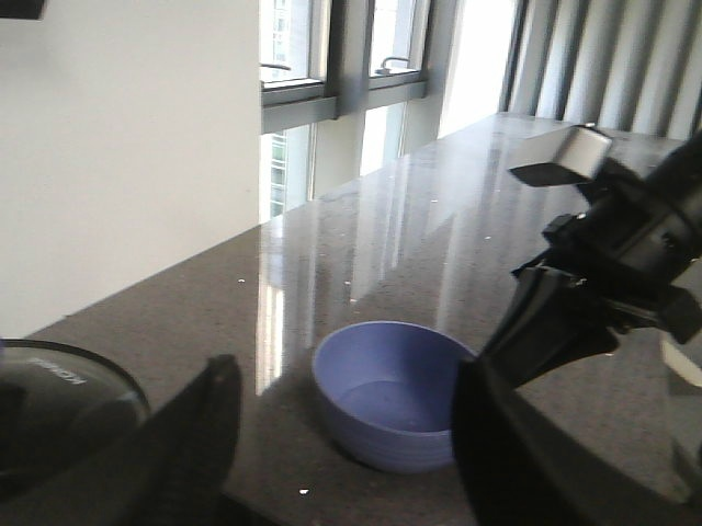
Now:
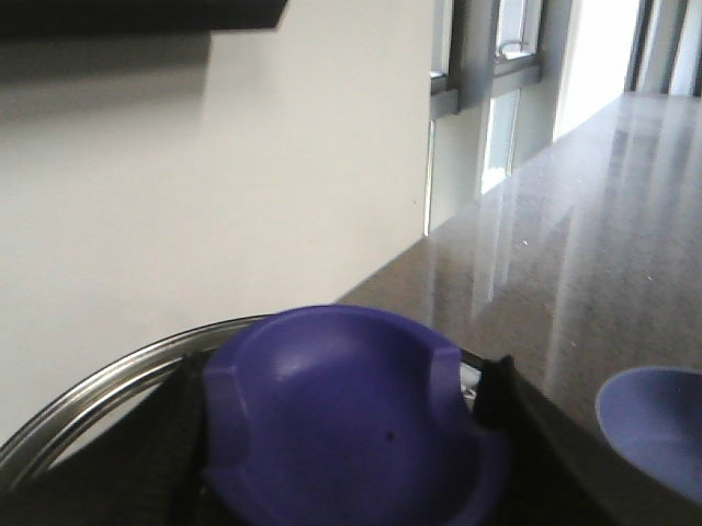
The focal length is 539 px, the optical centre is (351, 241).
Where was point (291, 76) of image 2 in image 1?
[87, 65]
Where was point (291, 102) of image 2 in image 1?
[88, 89]
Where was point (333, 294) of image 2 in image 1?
[149, 273]
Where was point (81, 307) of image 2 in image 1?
out of view
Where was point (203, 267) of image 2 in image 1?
out of view
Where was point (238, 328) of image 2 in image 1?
out of view
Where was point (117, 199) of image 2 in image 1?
out of view
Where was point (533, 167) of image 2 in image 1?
[386, 172]
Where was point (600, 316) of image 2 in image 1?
[388, 297]
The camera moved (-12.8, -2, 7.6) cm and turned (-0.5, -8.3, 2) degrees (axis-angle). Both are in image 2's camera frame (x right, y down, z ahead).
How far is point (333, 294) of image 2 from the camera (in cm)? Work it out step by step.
Same point in image 1: (149, 273)
Lens distortion: small
Corrected for the turn = (149, 273) rotated by (0.5, 8.3, -2) degrees = (235, 272)
Parallax in x = 235 − 333 = -98 px
Pixels from centre = 235 − 351 = -116 px
Depth = (focal length × move right − pixels from centre × move ahead) ÷ parallax = (539 × (-12.8) − (-116) × 7.6) ÷ (-98) = (-6899.2 − (-881.6)) ÷ (-98) = -6017.6 ÷ (-98) = 61.4 cm
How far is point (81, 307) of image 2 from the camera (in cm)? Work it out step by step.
Same point in image 1: out of view, so can't triangulate
Depth ≈ 36.3 cm
